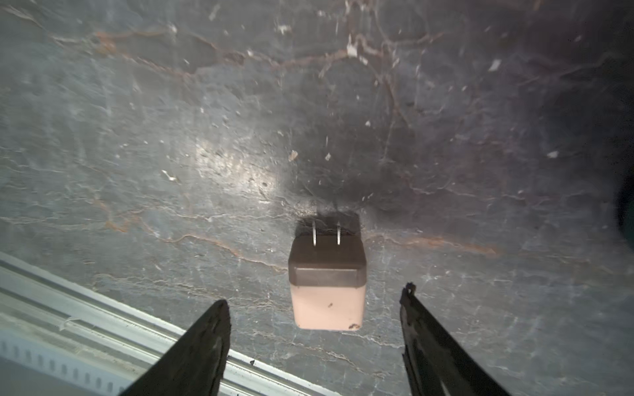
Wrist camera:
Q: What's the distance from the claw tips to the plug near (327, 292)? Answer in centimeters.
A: About 2.4 cm
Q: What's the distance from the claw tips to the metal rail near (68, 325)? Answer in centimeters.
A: About 22.9 cm
